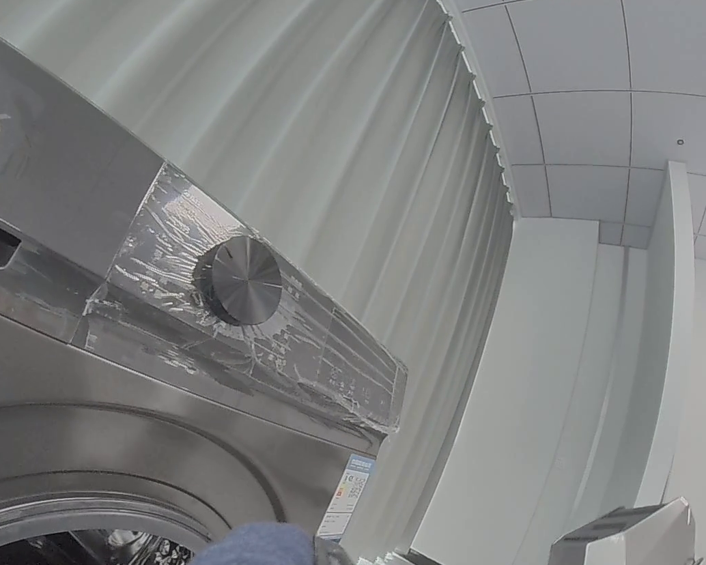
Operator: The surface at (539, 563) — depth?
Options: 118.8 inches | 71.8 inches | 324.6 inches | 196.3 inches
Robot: 71.8 inches
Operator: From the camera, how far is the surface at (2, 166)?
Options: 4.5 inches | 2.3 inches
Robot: 4.5 inches
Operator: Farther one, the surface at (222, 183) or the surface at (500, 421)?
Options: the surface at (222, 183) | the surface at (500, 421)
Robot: the surface at (500, 421)
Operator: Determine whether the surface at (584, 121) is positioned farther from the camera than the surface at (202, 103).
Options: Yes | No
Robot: Yes
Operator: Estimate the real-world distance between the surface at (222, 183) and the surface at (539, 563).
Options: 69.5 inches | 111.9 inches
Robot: 111.9 inches
